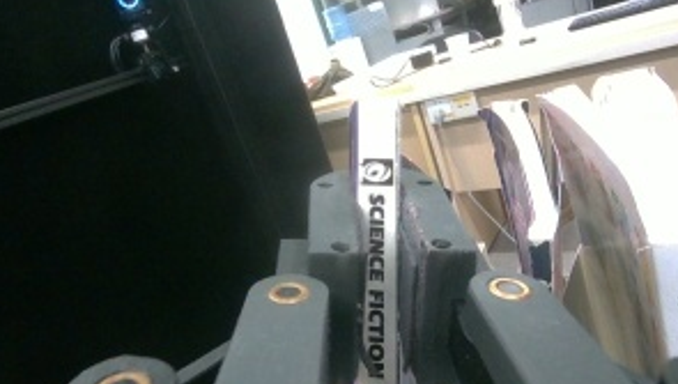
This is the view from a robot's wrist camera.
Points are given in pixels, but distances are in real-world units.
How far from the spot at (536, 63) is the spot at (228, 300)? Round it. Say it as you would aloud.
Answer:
one hundred seventeen centimetres
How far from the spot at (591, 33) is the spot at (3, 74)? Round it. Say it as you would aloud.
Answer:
one hundred fifty-six centimetres
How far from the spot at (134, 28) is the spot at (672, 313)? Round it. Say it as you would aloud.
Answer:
one hundred forty-six centimetres
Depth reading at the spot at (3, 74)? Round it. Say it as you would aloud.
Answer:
one hundred thirteen centimetres
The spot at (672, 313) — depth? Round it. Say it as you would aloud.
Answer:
thirteen centimetres
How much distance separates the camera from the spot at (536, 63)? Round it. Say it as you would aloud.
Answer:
one hundred forty-one centimetres
